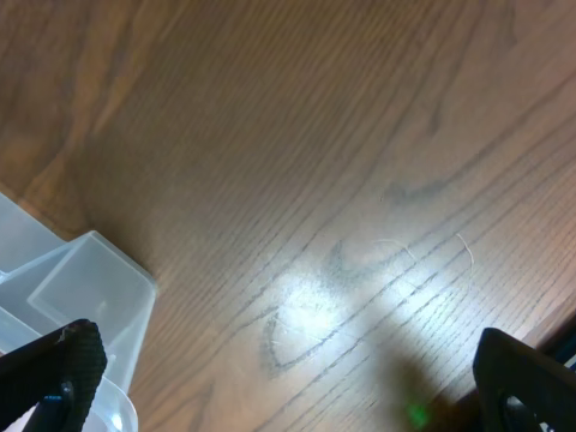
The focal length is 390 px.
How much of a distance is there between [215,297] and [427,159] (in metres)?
0.186

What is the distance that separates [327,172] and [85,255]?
7.22 inches

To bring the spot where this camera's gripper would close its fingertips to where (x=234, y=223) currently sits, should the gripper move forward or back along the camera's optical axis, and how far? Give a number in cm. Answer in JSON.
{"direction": "forward", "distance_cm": 18.6}

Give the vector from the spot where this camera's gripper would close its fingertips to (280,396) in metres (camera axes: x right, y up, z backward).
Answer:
(-0.005, -0.117, -0.231)

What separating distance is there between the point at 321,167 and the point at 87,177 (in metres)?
0.162

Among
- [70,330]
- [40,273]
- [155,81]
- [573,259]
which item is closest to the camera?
[70,330]

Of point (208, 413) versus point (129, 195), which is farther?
point (208, 413)

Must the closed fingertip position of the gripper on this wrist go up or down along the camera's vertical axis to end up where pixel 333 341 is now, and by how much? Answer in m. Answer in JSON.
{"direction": "down", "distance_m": 0.066}

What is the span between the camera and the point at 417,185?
0.282 meters

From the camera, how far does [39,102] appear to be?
249mm

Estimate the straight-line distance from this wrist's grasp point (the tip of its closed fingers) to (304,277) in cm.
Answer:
20.2

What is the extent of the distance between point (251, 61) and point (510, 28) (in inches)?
6.79

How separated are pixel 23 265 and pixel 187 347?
0.134 m

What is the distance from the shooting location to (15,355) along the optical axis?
0.074m

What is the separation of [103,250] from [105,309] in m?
0.048

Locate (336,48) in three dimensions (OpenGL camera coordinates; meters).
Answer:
(0.032, 0.109, -0.253)

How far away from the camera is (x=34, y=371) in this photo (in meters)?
0.073

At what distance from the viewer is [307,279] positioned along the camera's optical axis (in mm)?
297

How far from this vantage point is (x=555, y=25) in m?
0.257

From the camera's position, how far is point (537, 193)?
0.949 feet

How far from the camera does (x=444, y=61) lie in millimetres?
259

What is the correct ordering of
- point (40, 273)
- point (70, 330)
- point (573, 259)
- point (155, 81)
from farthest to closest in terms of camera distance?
point (573, 259) > point (40, 273) > point (155, 81) > point (70, 330)

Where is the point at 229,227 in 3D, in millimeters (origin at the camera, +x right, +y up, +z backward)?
(-42, -8, -282)

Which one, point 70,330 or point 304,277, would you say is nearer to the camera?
point 70,330

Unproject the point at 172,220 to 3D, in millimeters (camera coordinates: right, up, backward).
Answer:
(-83, -3, -277)

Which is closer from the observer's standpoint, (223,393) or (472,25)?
(472,25)

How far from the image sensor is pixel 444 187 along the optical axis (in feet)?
0.930
